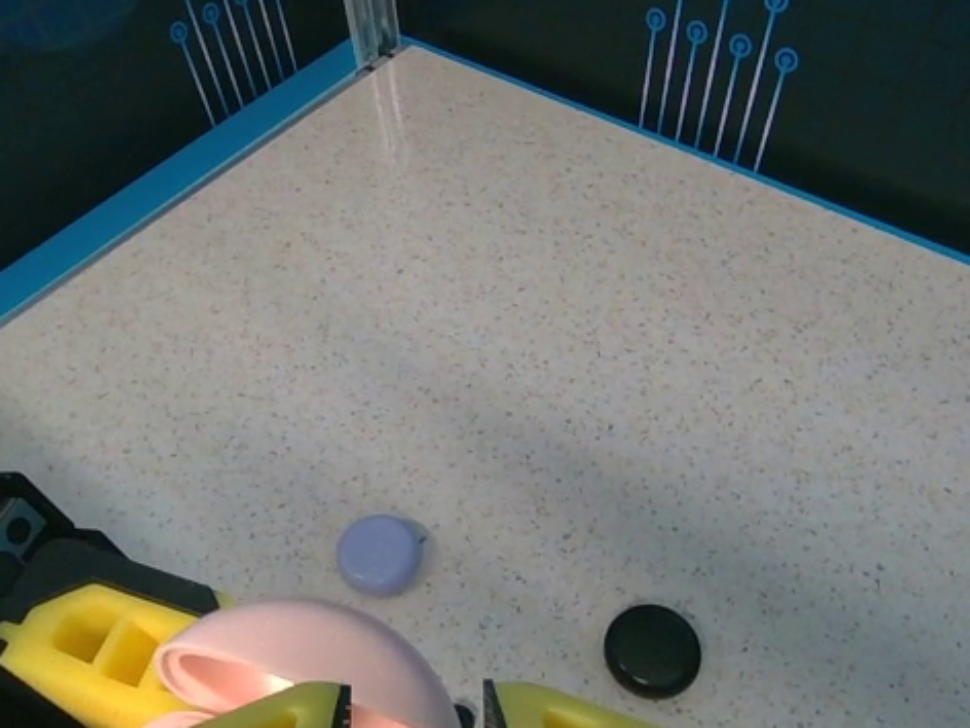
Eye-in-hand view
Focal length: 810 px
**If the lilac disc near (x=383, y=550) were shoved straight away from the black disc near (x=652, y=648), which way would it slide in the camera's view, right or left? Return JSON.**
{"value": "left"}

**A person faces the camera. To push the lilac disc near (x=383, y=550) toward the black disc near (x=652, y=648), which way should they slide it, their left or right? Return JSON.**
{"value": "left"}

